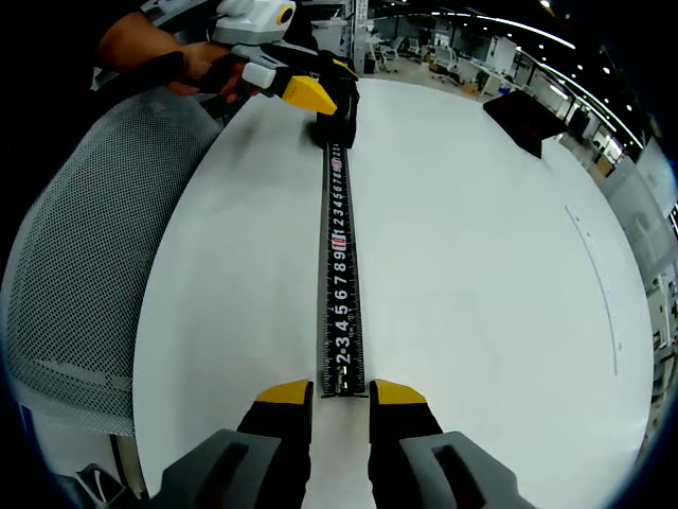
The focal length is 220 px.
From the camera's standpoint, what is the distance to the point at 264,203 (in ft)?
0.627

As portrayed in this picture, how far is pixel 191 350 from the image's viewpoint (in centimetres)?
12.9

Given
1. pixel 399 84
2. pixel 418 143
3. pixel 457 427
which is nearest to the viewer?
pixel 457 427

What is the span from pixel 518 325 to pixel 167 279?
0.302 meters

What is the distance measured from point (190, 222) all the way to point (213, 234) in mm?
40

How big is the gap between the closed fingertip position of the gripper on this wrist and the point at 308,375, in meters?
0.024

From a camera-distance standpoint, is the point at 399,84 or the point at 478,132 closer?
the point at 478,132

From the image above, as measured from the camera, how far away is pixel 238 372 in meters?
0.126

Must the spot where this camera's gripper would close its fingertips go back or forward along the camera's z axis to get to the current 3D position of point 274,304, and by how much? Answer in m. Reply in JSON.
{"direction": "forward", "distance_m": 0.022}

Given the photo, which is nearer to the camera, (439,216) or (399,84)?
(439,216)

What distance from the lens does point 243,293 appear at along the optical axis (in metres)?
0.151

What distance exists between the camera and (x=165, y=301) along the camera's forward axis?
144 millimetres

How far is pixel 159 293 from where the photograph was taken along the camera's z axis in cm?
14.7

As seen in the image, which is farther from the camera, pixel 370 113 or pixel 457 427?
pixel 370 113

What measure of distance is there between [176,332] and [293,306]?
0.099 meters

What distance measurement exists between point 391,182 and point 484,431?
0.231m

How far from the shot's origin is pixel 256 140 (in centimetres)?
24.9

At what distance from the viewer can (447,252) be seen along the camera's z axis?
169 mm

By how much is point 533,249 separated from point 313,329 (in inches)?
9.24

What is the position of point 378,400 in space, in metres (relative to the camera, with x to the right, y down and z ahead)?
(0.015, 0.053, 0.081)

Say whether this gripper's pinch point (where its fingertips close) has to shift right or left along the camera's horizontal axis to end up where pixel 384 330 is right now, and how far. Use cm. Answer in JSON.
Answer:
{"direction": "right", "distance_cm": 2.4}

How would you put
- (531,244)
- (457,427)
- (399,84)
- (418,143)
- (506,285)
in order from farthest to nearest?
(399,84) → (418,143) → (531,244) → (506,285) → (457,427)

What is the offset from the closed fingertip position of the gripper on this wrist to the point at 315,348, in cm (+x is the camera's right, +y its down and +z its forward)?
(-2.1, -1.2, 1.0)

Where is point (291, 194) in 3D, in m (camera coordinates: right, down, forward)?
(-0.046, -0.070, 0.196)

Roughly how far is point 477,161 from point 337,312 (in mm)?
271

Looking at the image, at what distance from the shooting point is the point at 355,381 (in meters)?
0.117

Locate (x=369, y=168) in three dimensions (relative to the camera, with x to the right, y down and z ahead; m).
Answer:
(0.029, -0.106, 0.215)
